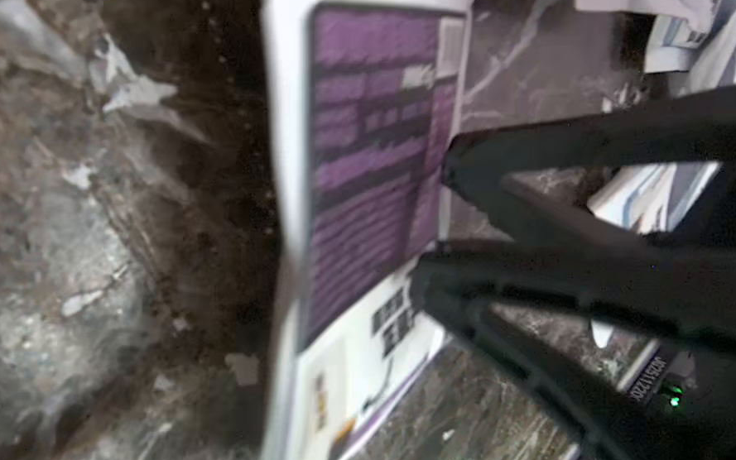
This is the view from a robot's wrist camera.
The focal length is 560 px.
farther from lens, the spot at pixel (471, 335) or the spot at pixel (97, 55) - The spot at pixel (471, 335).
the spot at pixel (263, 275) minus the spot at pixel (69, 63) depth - 4.3 centimeters.
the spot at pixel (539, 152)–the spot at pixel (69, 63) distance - 11.0 centimeters.
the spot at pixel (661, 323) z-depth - 11.0 centimeters.
